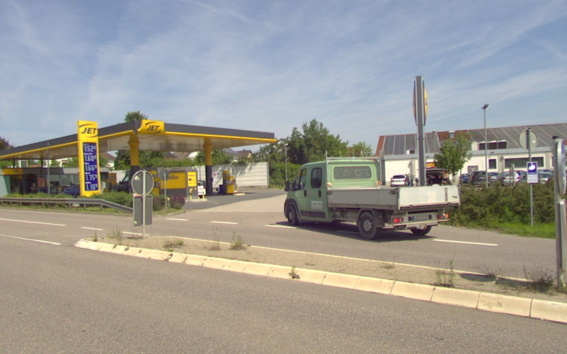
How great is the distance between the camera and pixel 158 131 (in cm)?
3129

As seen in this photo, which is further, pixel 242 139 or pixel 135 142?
pixel 242 139

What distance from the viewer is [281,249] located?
31.5 feet

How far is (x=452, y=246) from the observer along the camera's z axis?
388 inches

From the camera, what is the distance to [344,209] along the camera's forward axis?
1197cm

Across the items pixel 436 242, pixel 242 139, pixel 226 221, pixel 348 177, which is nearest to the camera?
pixel 436 242

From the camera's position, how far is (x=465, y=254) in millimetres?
8766

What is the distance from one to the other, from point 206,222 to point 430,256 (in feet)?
35.3

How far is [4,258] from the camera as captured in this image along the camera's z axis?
28.5ft

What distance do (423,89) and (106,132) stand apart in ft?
79.6

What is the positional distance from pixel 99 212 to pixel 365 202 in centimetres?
1780

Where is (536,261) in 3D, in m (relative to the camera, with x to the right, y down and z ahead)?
(4.65, 1.50, 7.97)

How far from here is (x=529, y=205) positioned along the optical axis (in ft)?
43.3

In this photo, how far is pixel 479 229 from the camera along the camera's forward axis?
13216 mm

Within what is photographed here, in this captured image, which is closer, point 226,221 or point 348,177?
point 348,177

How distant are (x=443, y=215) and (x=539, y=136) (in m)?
4.93

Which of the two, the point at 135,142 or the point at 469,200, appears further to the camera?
the point at 135,142

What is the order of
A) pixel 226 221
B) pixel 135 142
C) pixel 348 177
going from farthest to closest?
1. pixel 135 142
2. pixel 226 221
3. pixel 348 177

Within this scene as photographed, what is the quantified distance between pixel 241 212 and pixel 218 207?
5128 mm

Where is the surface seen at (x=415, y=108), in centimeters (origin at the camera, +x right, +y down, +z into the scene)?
(597, -303, 1945)

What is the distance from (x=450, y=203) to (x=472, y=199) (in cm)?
82

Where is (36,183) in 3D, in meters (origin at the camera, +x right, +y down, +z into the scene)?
(-29.60, 0.80, 49.10)

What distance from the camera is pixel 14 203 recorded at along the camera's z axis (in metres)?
31.4
